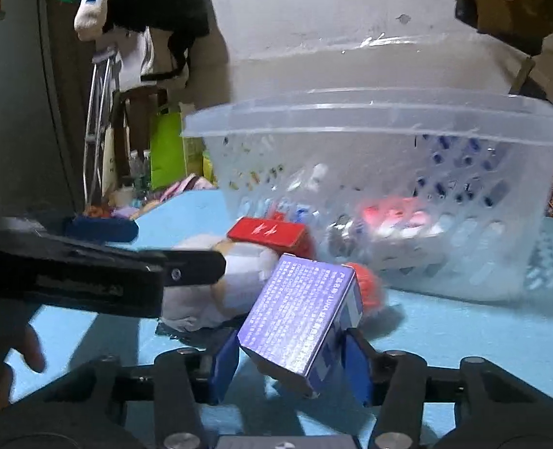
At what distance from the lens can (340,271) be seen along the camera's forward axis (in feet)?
0.45

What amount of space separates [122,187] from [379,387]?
1.61 m

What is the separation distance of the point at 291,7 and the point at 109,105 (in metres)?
0.98

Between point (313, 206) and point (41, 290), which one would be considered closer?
point (41, 290)

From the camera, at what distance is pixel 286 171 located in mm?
236

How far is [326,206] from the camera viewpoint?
23.6 centimetres

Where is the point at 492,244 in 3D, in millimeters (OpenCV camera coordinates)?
(131, 10, 191)

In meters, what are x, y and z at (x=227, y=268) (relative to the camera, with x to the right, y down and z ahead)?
(-0.028, 0.025, 0.201)

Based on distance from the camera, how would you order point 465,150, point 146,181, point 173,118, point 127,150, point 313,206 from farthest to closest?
1. point 127,150
2. point 146,181
3. point 173,118
4. point 313,206
5. point 465,150

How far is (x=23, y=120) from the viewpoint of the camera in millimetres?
1850

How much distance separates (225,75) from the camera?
1197 millimetres

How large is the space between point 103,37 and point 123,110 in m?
0.43

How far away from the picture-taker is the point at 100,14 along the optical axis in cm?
80.6

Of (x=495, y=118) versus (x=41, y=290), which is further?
(x=495, y=118)

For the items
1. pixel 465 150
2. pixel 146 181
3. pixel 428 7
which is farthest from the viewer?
pixel 146 181

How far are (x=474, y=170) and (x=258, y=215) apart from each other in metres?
0.16

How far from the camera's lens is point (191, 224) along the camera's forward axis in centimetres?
40.5

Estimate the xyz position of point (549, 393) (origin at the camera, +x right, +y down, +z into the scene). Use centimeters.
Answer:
(14.4, 8.6, 13.3)

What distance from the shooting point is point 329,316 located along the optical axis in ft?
0.41

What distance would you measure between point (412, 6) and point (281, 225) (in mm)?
897

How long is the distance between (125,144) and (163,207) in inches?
48.34

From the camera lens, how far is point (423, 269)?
0.22 m

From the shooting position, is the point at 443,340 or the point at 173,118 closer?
the point at 443,340
